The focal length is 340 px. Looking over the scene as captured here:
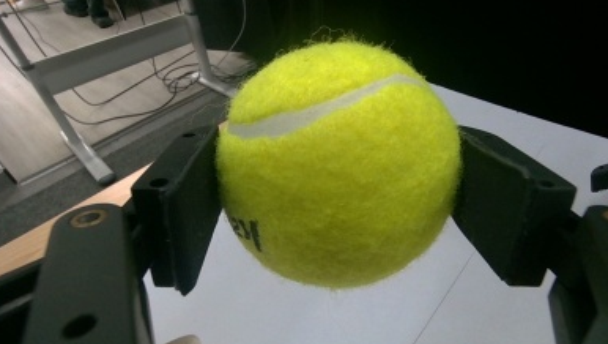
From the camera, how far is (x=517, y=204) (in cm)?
7.8

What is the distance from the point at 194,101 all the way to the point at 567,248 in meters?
2.067

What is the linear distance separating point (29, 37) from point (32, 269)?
3.680 metres

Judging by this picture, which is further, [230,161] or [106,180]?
[106,180]

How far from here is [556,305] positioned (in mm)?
74

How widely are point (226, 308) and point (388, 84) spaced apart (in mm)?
263

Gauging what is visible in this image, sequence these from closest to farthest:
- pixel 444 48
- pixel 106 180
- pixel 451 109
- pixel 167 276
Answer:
pixel 167 276
pixel 451 109
pixel 444 48
pixel 106 180

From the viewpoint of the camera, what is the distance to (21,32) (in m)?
2.916

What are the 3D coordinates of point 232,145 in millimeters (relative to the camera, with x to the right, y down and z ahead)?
(-19, -7, 94)

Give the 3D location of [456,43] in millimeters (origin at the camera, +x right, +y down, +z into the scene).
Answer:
(505, -426, 1126)

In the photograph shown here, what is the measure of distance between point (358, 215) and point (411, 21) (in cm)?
138.6

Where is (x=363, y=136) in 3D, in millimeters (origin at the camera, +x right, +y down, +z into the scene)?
(14, -8, 79)

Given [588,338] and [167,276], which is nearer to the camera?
[588,338]

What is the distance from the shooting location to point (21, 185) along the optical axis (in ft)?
4.898

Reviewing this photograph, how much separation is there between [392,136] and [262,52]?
2.024 metres

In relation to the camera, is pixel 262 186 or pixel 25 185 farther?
pixel 25 185

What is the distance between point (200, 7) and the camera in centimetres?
194.1

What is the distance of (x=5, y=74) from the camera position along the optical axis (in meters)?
2.383

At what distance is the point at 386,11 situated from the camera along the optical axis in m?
1.385

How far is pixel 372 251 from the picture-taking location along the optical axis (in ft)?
0.286

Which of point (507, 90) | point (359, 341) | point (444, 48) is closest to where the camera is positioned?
point (359, 341)

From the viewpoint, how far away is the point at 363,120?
80 millimetres

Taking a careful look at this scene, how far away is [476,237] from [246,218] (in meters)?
0.064
